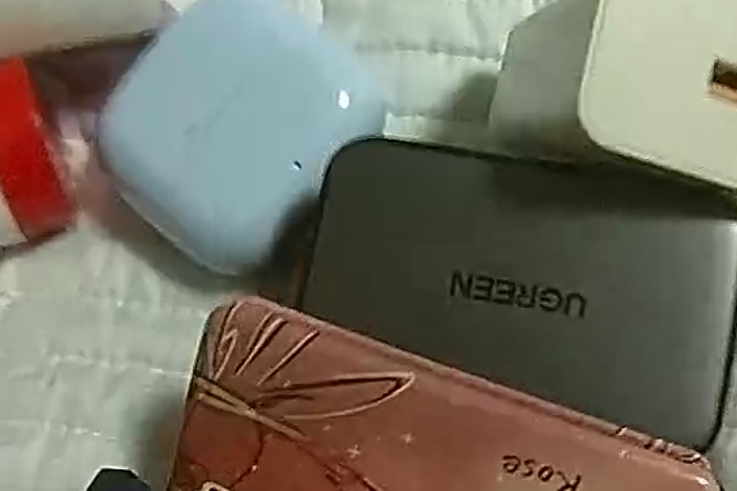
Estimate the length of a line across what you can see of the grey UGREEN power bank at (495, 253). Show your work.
True size ≈ 6.5 cm
Opposite edges: (319, 196), (735, 331)
Size in the image = √((735 - 319)² + (331 - 196)²) = 437 px
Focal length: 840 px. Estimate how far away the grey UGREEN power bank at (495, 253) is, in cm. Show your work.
Depth = focal length · true size / size in the image = 840 · 6.5 / 437 = 12.5 cm
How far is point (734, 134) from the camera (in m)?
0.110
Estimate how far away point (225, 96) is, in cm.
14.6
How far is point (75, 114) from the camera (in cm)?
16.2
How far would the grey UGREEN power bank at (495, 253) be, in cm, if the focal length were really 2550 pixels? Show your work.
Depth = focal length · true size / size in the image = 2550 · 6.5 / 437 = 37.9 cm
